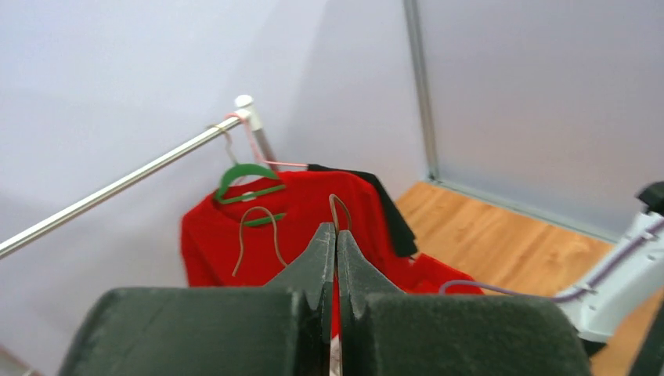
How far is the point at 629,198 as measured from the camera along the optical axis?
80.4 cm

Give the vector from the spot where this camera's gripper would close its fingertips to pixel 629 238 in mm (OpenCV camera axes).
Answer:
(353, 38, 253)

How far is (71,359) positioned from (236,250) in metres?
0.734

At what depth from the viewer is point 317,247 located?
4.43 inches

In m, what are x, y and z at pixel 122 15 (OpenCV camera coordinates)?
(-0.363, -0.297, 0.562)

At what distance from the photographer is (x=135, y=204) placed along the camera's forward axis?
65.8 cm

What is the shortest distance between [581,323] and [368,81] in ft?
2.424

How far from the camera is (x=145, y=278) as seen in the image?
711mm

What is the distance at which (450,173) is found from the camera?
1211mm

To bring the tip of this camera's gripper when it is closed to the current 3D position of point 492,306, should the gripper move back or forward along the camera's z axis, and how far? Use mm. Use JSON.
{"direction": "back", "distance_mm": 116}

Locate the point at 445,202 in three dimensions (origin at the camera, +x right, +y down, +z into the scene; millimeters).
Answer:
(350, 36, 1096)

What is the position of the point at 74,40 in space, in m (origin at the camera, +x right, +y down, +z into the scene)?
(-0.421, -0.241, 0.533)

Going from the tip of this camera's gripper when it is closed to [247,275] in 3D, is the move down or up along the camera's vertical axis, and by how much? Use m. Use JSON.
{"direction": "down", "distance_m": 0.172}

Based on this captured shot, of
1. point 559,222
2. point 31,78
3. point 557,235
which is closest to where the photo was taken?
point 31,78

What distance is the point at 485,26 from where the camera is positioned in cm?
83.2

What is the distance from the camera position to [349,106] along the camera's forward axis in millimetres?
931

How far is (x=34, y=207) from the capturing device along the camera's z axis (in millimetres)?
561

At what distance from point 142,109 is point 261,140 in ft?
0.747

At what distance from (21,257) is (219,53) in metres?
0.503

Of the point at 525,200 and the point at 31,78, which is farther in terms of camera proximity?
the point at 525,200

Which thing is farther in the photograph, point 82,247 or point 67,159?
point 82,247

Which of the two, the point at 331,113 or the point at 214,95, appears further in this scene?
the point at 331,113

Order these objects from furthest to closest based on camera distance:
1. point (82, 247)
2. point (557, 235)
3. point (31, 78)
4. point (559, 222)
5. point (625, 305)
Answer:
1. point (559, 222)
2. point (557, 235)
3. point (82, 247)
4. point (31, 78)
5. point (625, 305)

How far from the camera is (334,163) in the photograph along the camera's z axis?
95.9 cm

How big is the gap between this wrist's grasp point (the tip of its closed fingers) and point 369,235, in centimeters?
53.2

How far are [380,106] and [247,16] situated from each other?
18.02 inches

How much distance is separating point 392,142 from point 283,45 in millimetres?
473
